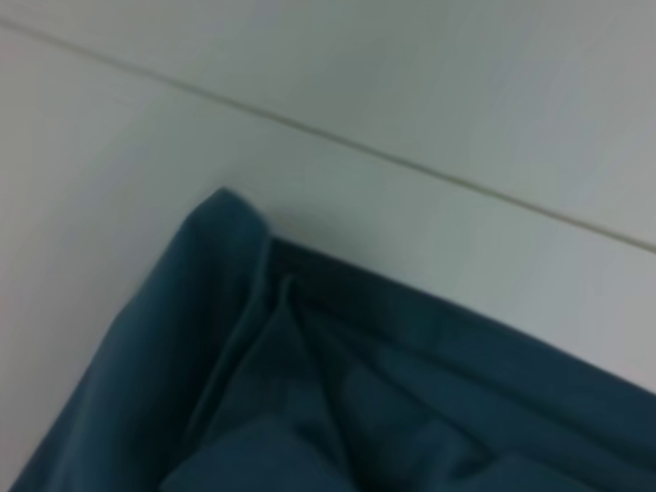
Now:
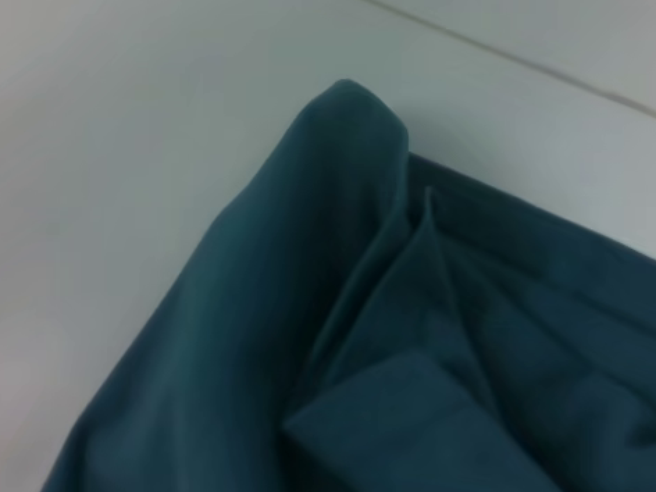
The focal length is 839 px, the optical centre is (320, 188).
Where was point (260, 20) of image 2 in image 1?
[163, 131]
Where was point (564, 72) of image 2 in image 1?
[418, 159]
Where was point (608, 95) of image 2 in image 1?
[454, 176]
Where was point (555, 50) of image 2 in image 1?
[411, 140]
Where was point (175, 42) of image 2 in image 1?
[90, 156]
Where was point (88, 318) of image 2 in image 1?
[14, 412]
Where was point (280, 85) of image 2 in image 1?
[179, 188]
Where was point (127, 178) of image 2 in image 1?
[47, 283]
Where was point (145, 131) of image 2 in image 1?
[63, 239]
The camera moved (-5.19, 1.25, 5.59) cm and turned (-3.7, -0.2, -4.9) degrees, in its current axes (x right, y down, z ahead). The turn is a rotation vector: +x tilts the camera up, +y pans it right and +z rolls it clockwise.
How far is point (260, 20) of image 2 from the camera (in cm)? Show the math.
Match in image 1: (163, 131)
Lens distortion: small
Without the rotation = (163, 131) rotated by (3.7, 0.2, 4.9) degrees = (173, 63)
Shift in x = 173 - 260 = -87 px
Pixels from centre = 173 - 320 = -147 px
Depth = (focal length * move right - pixels from centre * move ahead) / shift = (839 * (-5.19) - (-147) * 5.59) / (-87) = (-4354.41 - (-821.73)) / (-87) = -3532.68 / (-87) = 40.6 cm
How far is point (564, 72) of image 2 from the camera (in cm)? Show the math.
Match in image 1: (418, 159)
Lens distortion: small
Without the rotation = (418, 159) rotated by (3.7, 0.2, 4.9) degrees = (426, 113)
Shift in x = 426 - 564 = -138 px
Pixels from centre = 426 - 320 = 106 px
Depth = (focal length * move right - pixels from centre * move ahead) / shift = (839 * (-5.19) - 106 * 5.59) / (-138) = (-4354.41 - 592.54) / (-138) = -4946.95 / (-138) = 35.8 cm
